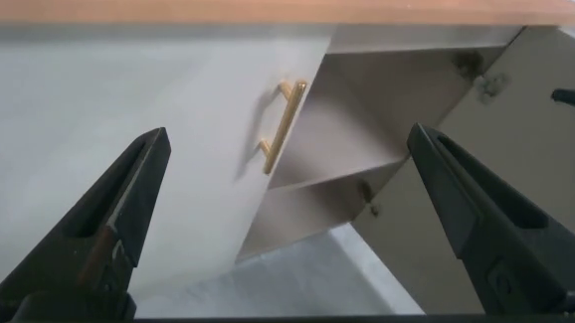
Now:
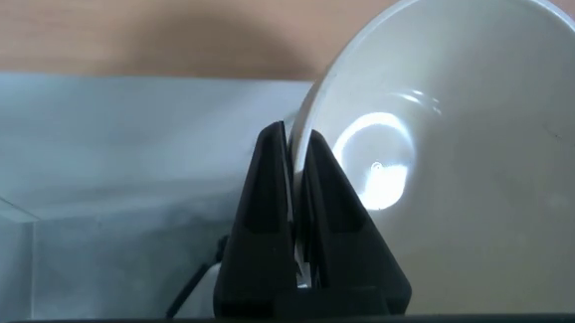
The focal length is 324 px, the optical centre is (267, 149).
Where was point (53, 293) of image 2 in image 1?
out of view
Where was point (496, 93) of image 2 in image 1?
out of view
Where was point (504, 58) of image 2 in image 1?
out of view
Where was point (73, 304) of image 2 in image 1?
out of view
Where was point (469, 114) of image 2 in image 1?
out of view
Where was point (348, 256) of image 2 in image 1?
on the gripper
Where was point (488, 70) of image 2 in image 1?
out of view
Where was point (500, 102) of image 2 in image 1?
out of view
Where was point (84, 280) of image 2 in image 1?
out of view
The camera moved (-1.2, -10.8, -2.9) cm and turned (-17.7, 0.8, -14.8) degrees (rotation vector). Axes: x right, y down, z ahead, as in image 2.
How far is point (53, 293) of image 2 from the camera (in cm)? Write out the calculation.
Match in image 1: out of view, so can't triangulate
Depth ≈ 70.5 cm
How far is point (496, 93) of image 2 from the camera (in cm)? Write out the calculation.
Match in image 1: out of view, so can't triangulate
Depth ≈ 15.1 cm
